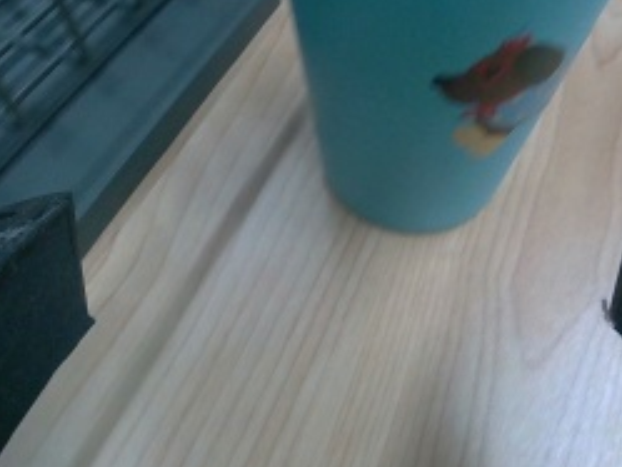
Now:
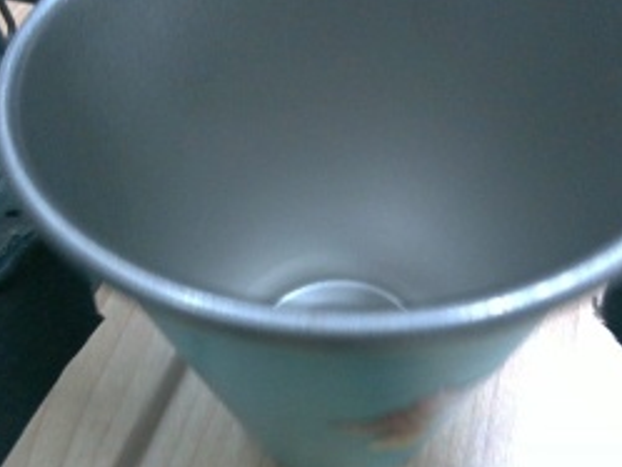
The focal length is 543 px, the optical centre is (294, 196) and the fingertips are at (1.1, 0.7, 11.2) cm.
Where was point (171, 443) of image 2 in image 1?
[272, 202]
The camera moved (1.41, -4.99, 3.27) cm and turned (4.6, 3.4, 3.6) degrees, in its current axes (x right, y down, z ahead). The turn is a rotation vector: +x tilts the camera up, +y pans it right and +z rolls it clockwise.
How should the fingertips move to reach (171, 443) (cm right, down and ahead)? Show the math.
In image 1: (272, 202)
Lens distortion: small
Corrected for the turn = (272, 202) rotated by (-4.6, -3.4, -3.6) degrees = (241, 248)
Disparity in y = 248 - 443 = -195 px
Pixels from centre = 248 - 196 = 52 px
Depth = (focal length * move down - pixels from centre * move ahead) / disparity = (543 * (-4.99) - 52 * 3.27) / (-195) = (-2709.57 - 170.04) / (-195) = -2879.61 / (-195) = 14.8 cm
Right of the camera = (x - centre x) * depth / focal length = (171 - 294) * 14.8 / 543 = -3.4 cm
Down from the camera = (y - centre y) * depth / focal length = (443 - 196) * 14.8 / 543 = 6.7 cm
From the fingertips = (right, down, depth) - fingertips = (-3.4, 6.7, 14.8) - (1.1, 0.7, 11.2) = (-4.5, 6.0, 3.6) cm
Between the fingers? no
